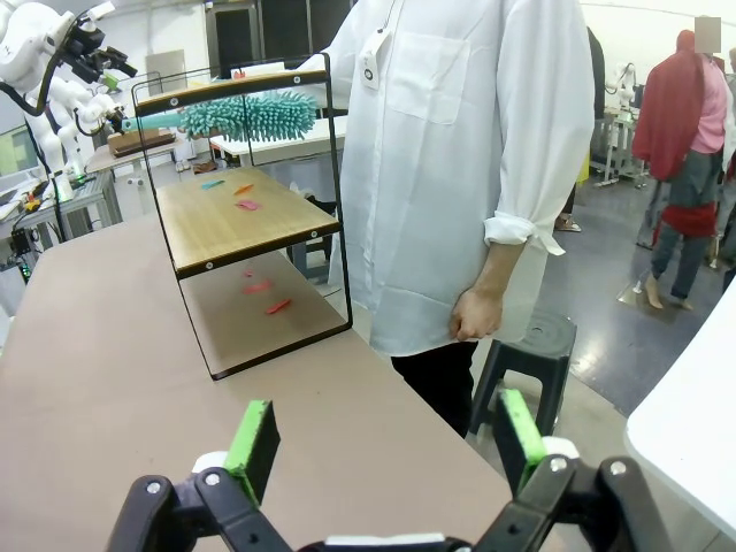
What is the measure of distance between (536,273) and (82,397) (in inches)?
29.49

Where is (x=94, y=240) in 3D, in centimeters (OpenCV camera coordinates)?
(-74.0, -12.5, 95.1)

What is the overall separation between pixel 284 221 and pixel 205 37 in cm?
633.0

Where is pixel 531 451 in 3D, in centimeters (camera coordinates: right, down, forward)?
(4.6, 4.6, 10.3)

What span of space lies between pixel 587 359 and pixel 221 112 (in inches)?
67.36

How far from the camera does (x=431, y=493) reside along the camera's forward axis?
0.351m

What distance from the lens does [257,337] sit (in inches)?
22.62

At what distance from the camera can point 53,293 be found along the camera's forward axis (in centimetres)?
72.0

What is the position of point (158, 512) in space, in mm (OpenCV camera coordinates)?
(-50, 54, 80)

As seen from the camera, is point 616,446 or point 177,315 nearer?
point 177,315

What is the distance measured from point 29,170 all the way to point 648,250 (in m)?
4.276

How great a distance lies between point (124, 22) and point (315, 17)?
3.130 meters

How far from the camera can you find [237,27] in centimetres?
531.5

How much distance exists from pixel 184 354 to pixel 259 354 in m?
0.114

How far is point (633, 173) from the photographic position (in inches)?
146.14

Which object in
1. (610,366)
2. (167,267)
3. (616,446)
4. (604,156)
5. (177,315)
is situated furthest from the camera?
(604,156)

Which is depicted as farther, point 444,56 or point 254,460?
point 444,56

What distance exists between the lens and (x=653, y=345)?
1602 millimetres

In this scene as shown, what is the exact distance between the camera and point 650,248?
241.4 cm

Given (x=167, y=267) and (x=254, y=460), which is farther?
(x=167, y=267)

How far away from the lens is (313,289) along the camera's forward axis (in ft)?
2.234

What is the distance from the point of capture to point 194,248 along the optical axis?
17.96 inches

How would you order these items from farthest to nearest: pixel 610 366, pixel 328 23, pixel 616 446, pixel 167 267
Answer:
pixel 328 23, pixel 610 366, pixel 616 446, pixel 167 267
